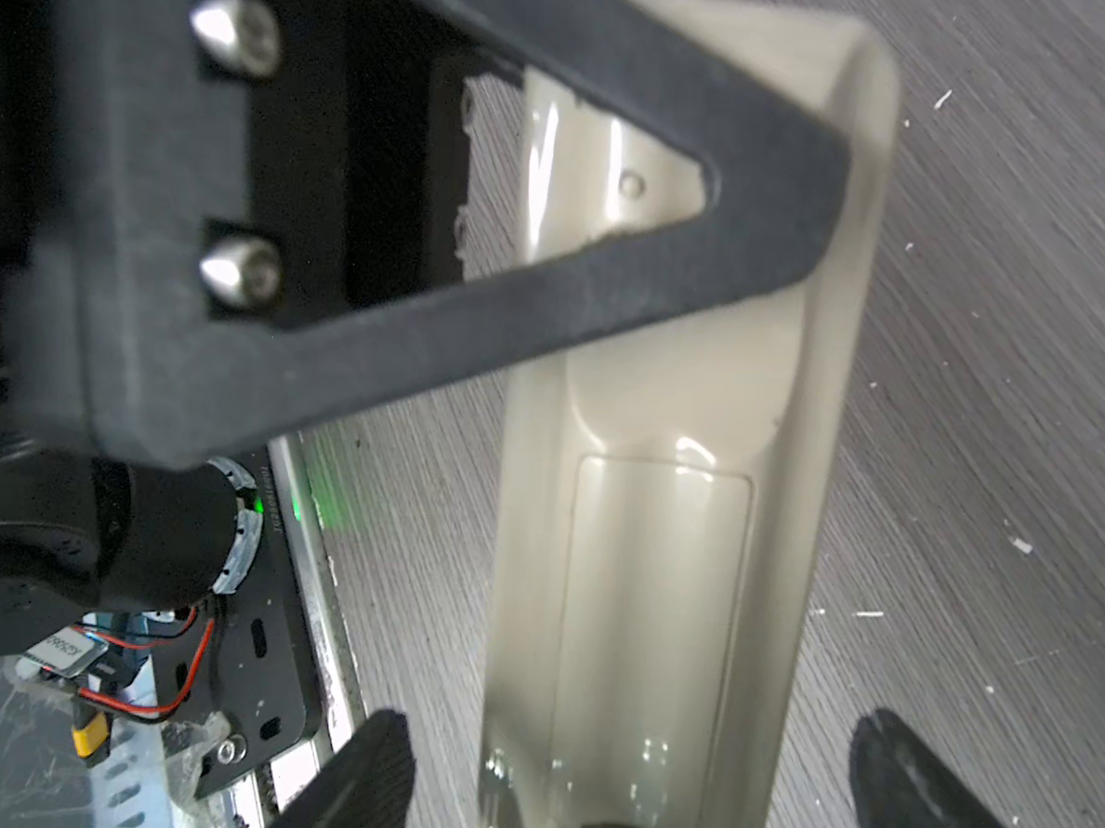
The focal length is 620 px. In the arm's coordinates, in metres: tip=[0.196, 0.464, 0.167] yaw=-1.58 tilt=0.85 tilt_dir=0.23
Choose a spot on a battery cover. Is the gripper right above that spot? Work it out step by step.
Battery cover: pixel (660, 591)
Going straight down, the gripper lands at: (626, 740)
Error right in the picture ≈ 0.009 m
Error up in the picture ≈ 0.019 m
Picture right, in the arm's axes = (cos(yaw), sin(yaw)) = (cos(-1.58), sin(-1.58)) = (-0.009, -1.000)
Picture up, in the arm's axes = (-sin(yaw), cos(yaw)) = (1.000, -0.009)
Move = error right × picture right + error up × picture up = 0.009 × (-0.009, -1.000) + 0.019 × (1.000, -0.009) = (0.019, -0.009) m
New position = tip + move = (0.196, 0.464) + (0.019, -0.009) = (0.215, 0.455) m
Length of the move = √(0.019² + (-0.009)²) = 0.021 m
Lined up (within 0.02 m)? 0.021 ≥ 0.02, so no
